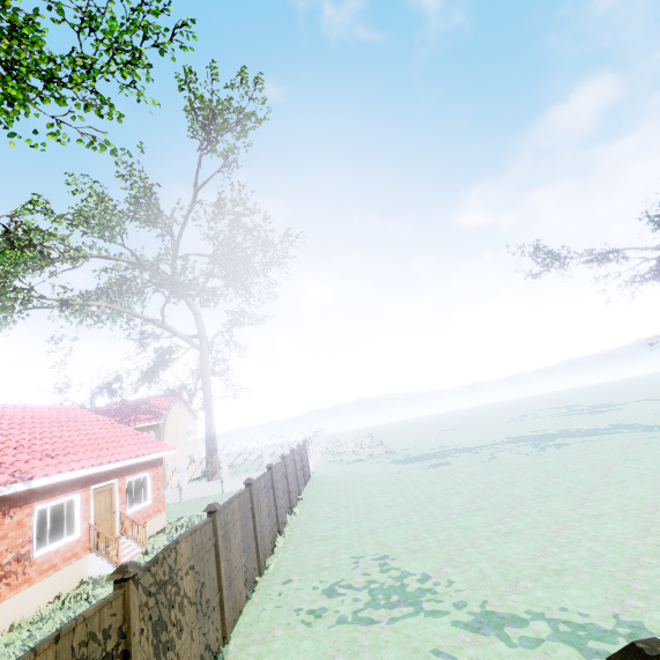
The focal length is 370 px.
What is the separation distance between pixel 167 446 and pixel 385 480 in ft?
38.9

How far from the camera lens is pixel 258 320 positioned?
49281mm

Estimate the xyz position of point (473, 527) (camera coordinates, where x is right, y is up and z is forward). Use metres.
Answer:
(4.28, -5.88, 11.35)

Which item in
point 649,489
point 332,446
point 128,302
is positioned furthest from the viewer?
point 332,446

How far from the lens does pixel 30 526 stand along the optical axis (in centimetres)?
1140

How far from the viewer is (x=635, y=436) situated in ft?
66.2

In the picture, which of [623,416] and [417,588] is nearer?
[417,588]

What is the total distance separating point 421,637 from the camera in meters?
6.69

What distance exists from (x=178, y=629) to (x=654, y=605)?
7788 millimetres

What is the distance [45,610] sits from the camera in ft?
35.4

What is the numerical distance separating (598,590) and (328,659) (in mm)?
5078

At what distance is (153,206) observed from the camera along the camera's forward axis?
32.3 m

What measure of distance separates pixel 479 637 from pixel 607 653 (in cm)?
180

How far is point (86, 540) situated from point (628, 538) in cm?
1660

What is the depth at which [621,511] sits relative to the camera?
1047cm

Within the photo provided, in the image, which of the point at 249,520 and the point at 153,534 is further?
the point at 153,534

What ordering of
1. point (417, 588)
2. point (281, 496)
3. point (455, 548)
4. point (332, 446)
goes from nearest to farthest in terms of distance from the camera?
1. point (417, 588)
2. point (455, 548)
3. point (281, 496)
4. point (332, 446)

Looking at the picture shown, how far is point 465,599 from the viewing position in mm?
7619

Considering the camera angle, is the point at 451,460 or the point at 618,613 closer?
the point at 618,613

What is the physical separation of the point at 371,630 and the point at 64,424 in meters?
15.9

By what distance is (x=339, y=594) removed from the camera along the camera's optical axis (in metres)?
8.80

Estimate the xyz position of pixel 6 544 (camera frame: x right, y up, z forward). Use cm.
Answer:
(-901, -595, 1055)

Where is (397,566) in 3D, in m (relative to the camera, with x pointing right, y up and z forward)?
(1.70, -5.99, 9.67)
